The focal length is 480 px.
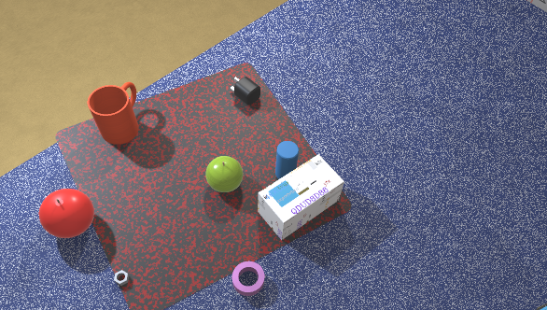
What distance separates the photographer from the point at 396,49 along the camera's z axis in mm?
1079

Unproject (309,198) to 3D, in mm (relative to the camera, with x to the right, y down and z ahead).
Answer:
(60, 71, 780)

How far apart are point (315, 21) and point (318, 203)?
0.51m

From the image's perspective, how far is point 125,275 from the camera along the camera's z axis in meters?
0.76

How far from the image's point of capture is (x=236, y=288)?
0.75 meters

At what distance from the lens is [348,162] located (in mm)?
905

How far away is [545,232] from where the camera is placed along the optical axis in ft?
2.74

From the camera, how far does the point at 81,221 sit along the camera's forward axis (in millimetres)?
764

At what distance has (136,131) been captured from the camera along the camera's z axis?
91.7cm

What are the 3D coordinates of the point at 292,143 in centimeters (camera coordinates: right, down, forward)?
(3.4, -2.0, 82.8)

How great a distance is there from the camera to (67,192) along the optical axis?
0.77 metres

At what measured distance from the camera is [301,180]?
79.8 cm

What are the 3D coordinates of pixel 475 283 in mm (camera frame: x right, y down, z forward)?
(343, 217, 779)
